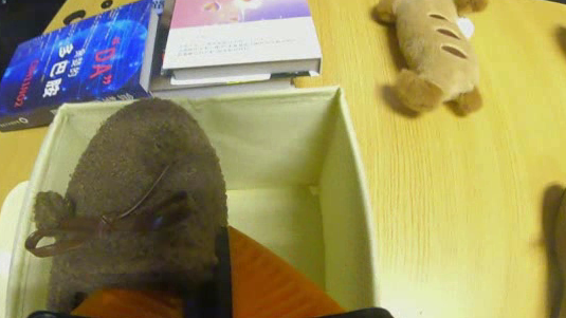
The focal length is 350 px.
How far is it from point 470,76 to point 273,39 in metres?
0.239

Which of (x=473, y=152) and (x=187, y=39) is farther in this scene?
(x=473, y=152)

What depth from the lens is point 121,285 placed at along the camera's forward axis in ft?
0.330

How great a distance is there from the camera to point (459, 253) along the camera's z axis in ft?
1.052

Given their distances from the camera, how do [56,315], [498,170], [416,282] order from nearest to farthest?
[56,315] → [416,282] → [498,170]

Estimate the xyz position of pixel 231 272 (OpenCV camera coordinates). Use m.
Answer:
(-0.016, 0.045, 0.112)

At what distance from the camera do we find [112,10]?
0.383 metres

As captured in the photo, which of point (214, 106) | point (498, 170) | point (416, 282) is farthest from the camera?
point (498, 170)

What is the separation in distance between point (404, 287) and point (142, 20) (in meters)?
0.452

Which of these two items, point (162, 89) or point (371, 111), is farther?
point (371, 111)

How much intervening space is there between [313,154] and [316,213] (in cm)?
7.7

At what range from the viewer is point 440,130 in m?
0.385

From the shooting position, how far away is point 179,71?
315 millimetres

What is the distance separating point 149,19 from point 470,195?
0.444 m

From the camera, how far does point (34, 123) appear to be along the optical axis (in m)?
0.361

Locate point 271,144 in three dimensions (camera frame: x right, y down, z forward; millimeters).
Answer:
(-9, -13, 266)

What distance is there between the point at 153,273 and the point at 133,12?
39.9 cm

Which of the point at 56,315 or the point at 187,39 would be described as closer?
the point at 56,315

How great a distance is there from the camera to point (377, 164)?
1.205ft

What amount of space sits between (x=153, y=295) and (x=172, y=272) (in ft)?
0.038

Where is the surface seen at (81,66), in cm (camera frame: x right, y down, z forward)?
(-23.9, -12.2, 35.0)

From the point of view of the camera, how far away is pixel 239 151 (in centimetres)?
27.3

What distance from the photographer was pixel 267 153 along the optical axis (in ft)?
0.916
